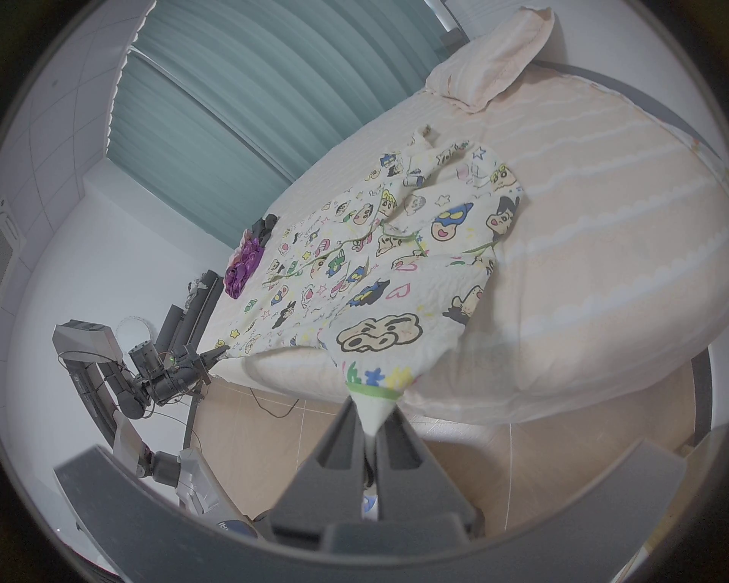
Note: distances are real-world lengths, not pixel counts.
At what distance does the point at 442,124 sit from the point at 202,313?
9.241 feet

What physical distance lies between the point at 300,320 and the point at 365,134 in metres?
1.021

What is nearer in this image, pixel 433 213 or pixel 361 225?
pixel 433 213

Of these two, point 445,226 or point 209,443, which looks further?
point 209,443

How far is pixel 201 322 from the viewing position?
1967 mm

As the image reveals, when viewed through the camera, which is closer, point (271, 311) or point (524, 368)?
point (524, 368)

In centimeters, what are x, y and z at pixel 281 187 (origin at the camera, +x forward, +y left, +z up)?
(172.1, 81.9, 102.9)

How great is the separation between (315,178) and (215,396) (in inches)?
86.15

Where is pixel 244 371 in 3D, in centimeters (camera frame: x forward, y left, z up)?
(44.1, 31.1, -20.7)

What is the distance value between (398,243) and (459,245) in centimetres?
9.4

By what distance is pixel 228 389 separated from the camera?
55.58 inches

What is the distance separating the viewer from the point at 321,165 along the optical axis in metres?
1.061

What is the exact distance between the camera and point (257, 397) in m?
1.069

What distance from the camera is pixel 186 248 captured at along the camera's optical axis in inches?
79.60

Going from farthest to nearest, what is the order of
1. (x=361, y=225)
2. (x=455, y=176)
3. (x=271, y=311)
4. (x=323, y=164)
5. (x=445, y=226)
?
(x=323, y=164) > (x=271, y=311) > (x=361, y=225) > (x=455, y=176) > (x=445, y=226)

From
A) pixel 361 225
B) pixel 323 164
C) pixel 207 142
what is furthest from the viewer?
pixel 207 142

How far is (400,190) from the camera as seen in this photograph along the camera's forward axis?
0.287 m

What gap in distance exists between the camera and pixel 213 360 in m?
0.376

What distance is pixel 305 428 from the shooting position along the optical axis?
0.737 m

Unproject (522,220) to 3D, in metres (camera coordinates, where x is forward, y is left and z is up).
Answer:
(0.173, -0.174, 0.078)

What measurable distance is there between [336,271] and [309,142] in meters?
1.651

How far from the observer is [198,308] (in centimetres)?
198.4

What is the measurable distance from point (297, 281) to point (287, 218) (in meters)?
0.552
